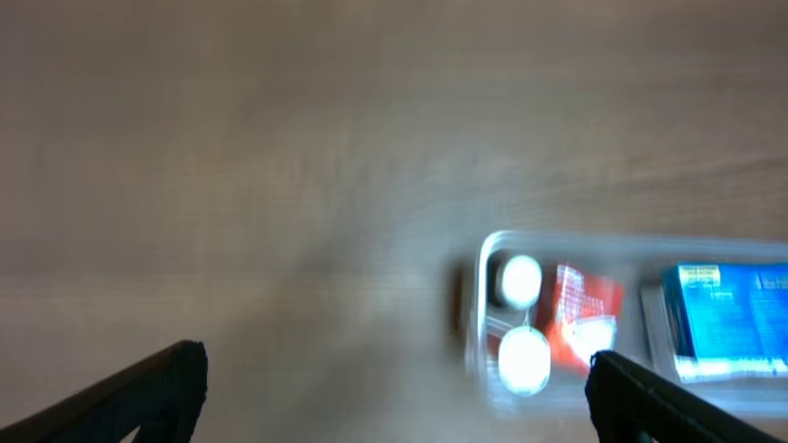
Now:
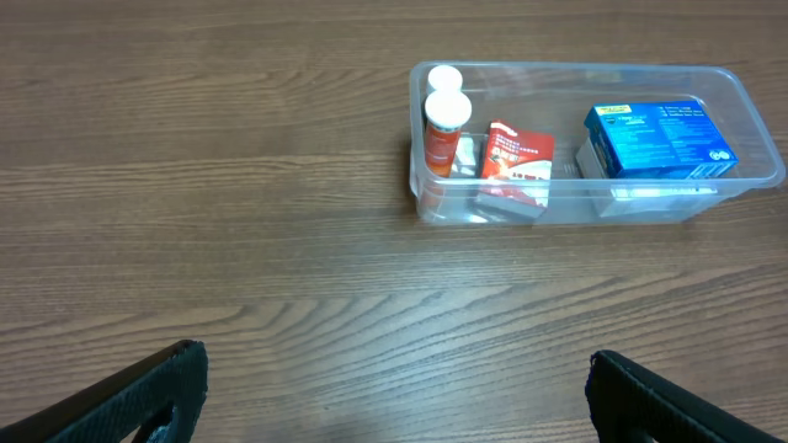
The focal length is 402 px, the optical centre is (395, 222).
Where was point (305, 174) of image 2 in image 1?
[349, 298]
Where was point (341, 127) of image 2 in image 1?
[388, 239]
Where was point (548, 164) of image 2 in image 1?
[612, 322]
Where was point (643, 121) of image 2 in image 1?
[731, 293]
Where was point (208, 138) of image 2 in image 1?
[244, 248]
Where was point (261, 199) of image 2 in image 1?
[303, 329]
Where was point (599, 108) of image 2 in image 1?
[682, 268]
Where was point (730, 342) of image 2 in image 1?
out of view
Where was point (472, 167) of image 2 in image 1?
hidden
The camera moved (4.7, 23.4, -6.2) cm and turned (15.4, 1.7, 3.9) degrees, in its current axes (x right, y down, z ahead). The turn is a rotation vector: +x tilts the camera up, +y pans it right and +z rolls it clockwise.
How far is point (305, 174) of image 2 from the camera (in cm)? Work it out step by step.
In image 1: (349, 298)
Lens distortion: small
With the camera's turn undone = (349, 298) rotated by (-15.4, -1.7, -3.9) degrees = (342, 423)
Parallax in y = 423 - 174 = 249 px
Pixels from centre = 423 - 222 = 201 px
Depth = (focal length × move down - pixels from centre × move ahead) / parallax = (402 × 23.4 - 201 × (-6.2)) / 249 = (9406.8 - (-1246.2)) / 249 = 10653 / 249 = 42.8 cm
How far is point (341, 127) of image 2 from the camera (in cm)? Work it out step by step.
In image 1: (388, 239)
Lens distortion: small
With the camera's turn undone = (388, 239) rotated by (-15.4, -1.7, -3.9) degrees = (380, 352)
Parallax in y = 352 - 127 = 225 px
Pixels from centre = 352 - 222 = 130 px
Depth = (focal length × move down - pixels from centre × move ahead) / parallax = (402 × 23.4 - 130 × (-6.2)) / 225 = (9406.8 - (-806)) / 225 = 10212.8 / 225 = 45.4 cm
